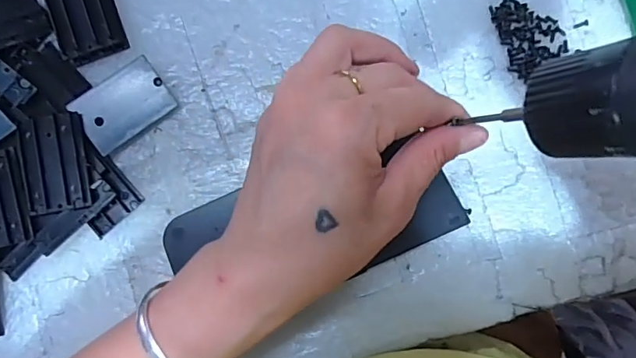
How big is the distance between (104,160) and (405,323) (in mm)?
207

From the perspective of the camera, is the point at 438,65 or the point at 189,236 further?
the point at 438,65

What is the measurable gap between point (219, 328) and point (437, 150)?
0.115 m

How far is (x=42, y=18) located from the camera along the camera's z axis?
0.288 metres

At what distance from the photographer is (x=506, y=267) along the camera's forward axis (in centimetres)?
29.1

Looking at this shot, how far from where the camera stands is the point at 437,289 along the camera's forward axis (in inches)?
11.43

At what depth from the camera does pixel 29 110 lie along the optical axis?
11.07 inches

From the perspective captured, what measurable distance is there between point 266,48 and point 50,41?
132 mm

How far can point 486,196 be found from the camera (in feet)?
0.970

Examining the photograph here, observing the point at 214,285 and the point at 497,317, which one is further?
the point at 497,317

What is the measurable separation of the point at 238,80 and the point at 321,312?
0.494ft

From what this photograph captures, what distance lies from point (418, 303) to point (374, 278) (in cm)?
3.1

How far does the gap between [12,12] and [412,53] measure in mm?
239

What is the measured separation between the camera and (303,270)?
18.4cm

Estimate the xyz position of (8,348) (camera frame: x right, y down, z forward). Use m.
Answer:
(-0.188, 0.103, 0.281)

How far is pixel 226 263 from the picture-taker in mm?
192

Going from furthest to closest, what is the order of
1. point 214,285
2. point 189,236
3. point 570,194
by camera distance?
point 570,194
point 189,236
point 214,285

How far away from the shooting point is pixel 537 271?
0.291 meters

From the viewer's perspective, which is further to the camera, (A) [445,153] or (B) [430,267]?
(B) [430,267]

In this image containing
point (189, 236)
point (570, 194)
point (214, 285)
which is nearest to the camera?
point (214, 285)

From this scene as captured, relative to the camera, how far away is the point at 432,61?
305 mm

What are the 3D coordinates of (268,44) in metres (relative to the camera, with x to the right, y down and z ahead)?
(-0.031, -0.082, 0.303)

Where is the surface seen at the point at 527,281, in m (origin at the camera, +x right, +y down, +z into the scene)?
(0.126, 0.062, 0.290)
